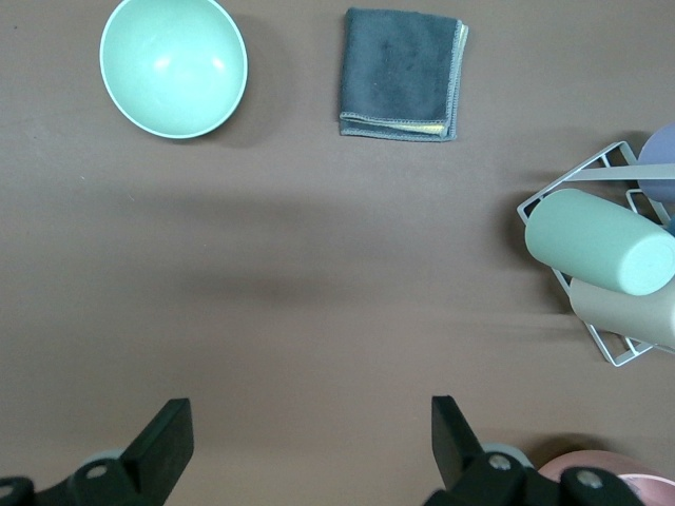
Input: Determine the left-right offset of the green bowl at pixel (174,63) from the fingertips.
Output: 6.1 inches to the left, approximately.
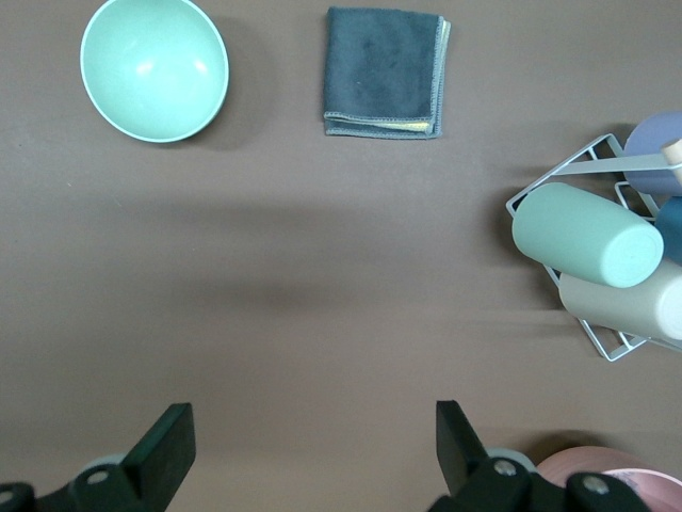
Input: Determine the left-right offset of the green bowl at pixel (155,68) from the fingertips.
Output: 7.1 inches to the left, approximately.
